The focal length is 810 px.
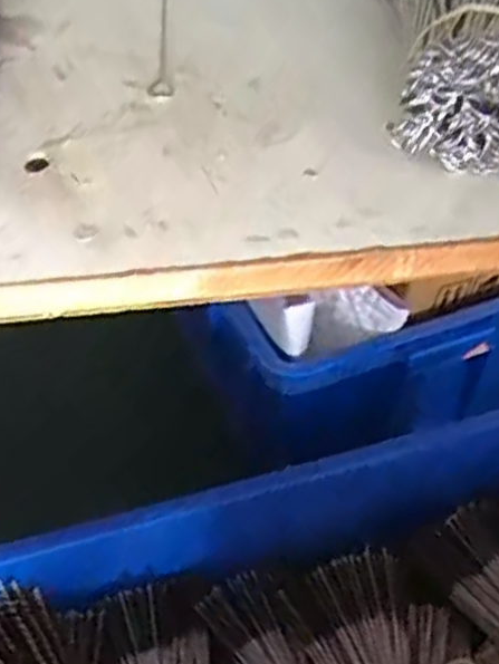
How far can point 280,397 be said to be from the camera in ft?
2.711

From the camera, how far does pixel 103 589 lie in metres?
0.683

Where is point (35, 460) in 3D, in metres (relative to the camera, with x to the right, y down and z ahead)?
(-0.221, 0.133, 0.840)

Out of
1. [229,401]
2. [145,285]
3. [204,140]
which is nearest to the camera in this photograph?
[145,285]

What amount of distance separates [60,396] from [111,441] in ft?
0.223

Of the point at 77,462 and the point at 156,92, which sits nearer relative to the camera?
the point at 156,92

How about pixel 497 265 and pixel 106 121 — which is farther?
pixel 106 121

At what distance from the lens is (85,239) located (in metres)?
0.251

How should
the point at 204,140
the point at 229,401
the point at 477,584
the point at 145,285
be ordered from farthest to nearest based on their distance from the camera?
the point at 229,401
the point at 477,584
the point at 204,140
the point at 145,285

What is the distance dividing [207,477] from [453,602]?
0.277m

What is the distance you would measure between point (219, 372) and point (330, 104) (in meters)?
0.522

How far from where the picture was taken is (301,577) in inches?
26.64

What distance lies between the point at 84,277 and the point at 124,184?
4.2 centimetres

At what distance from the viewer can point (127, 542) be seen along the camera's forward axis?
26.76 inches

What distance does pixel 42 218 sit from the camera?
0.259 meters

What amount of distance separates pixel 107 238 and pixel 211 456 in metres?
0.602

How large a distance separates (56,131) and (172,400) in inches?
21.60

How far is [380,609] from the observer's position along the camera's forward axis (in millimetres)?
666

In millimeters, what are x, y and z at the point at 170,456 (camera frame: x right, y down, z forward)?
(-82, 130, 836)

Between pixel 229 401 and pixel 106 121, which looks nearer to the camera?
pixel 106 121

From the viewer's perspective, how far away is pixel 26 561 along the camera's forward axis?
2.146ft

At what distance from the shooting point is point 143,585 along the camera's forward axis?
0.689 m

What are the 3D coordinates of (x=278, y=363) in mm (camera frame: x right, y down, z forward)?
(30, 32, 818)
